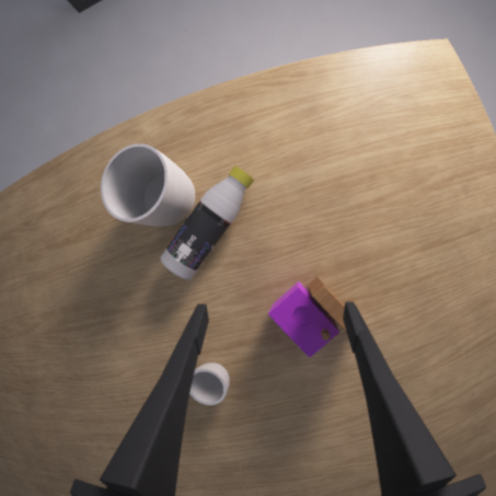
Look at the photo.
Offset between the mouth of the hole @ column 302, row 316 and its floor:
0.4 cm
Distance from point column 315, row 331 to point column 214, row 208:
17.6 cm
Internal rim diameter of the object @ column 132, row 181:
7.9 cm
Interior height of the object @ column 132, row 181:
9.4 cm
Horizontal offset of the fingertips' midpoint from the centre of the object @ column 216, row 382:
16.6 cm
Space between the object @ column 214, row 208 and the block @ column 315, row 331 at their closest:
9.8 cm
